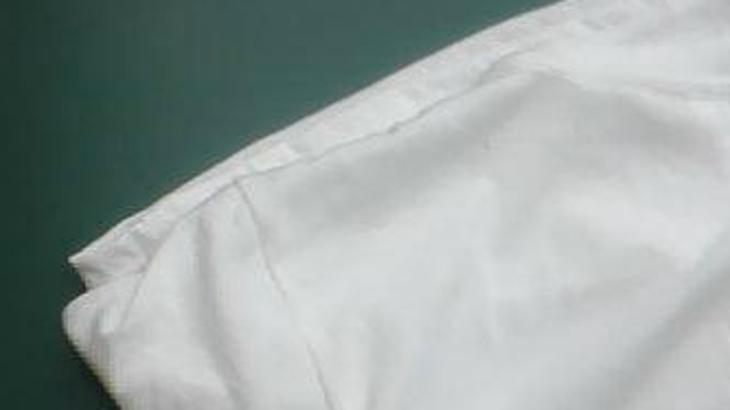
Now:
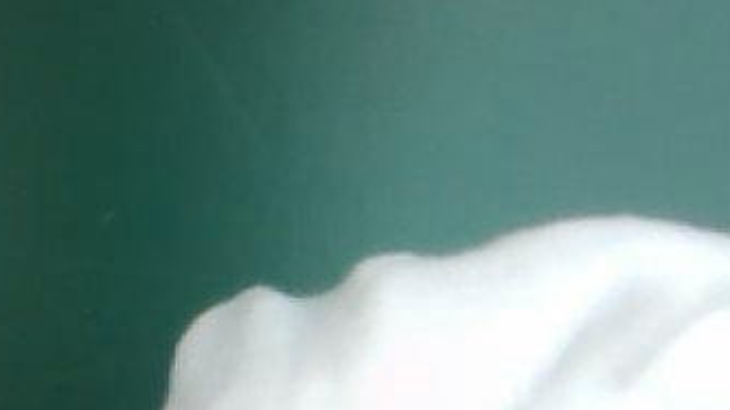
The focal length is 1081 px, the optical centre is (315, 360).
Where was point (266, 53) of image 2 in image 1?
[110, 113]
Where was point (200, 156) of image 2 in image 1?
[92, 170]
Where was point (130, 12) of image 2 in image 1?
[35, 107]
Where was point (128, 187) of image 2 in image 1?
[60, 193]
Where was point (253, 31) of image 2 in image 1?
[100, 103]
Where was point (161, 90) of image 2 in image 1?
[62, 143]
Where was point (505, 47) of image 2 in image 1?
[226, 84]
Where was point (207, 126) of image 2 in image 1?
[91, 154]
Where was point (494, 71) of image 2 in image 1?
[224, 97]
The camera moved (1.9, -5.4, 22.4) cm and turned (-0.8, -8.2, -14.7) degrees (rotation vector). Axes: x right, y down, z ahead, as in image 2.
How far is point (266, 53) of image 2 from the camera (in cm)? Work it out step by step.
Match in image 1: (110, 113)
Lens distortion: small
Without the rotation = (110, 113) rotated by (0.8, 8.2, 14.7) degrees = (335, 76)
Shift in x = 335 - 266 = 69 px
Pixels from centre = 335 - 315 = 20 px
Depth = (focal length · move right - pixels from centre · move ahead) / shift = (1081 · 1.9 - 20 · 22.4) / 69 = (2053.9 - 448) / 69 = 1605.9 / 69 = 23.3 cm
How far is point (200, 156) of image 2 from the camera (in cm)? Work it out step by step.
Match in image 1: (92, 170)
Lens distortion: small
Without the rotation = (92, 170) rotated by (0.8, 8.2, 14.7) degrees = (304, 127)
Shift in x = 304 - 200 = 104 px
Pixels from centre = 304 - 315 = -11 px
Depth = (focal length · move right - pixels from centre · move ahead) / shift = (1081 · 1.9 - (-11) · 22.4) / 104 = (2053.9 - (-246.4)) / 104 = 2300.3 / 104 = 22.1 cm
